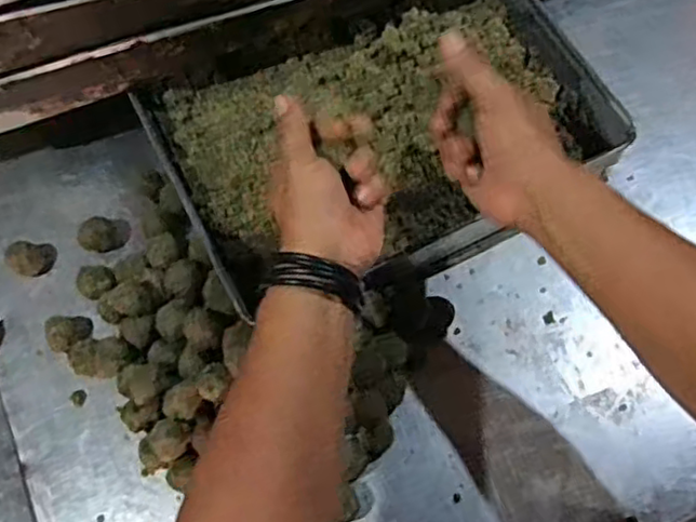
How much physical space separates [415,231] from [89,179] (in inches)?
12.37

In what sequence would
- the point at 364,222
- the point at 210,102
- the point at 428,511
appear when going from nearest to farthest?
the point at 364,222
the point at 428,511
the point at 210,102

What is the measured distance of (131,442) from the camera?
57.1 centimetres

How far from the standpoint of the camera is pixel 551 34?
0.631 metres

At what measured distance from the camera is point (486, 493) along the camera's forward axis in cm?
53.8

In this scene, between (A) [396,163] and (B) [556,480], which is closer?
(B) [556,480]

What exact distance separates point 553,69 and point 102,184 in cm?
43.5

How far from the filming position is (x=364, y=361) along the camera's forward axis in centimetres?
55.1

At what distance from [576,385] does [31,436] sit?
446 millimetres

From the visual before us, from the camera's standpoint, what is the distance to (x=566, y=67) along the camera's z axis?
2.054 feet

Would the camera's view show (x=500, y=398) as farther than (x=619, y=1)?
No

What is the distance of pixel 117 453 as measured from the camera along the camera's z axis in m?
0.570

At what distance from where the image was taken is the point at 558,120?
62.0 centimetres

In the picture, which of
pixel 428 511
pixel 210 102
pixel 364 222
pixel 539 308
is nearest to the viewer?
pixel 364 222

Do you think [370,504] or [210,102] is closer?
[370,504]

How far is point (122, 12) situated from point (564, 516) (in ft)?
1.678

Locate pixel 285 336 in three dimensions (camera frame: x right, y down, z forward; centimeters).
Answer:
(-3.4, 4.1, 38.3)

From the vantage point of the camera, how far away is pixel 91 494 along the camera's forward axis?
56.1 centimetres

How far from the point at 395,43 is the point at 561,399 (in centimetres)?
34.2

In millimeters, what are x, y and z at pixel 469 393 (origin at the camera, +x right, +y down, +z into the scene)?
(99, 108, 569)

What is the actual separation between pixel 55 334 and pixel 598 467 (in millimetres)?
447

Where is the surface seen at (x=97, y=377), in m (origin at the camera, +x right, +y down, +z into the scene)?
(-0.203, 0.095, 0.578)

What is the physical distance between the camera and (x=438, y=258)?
60.7cm
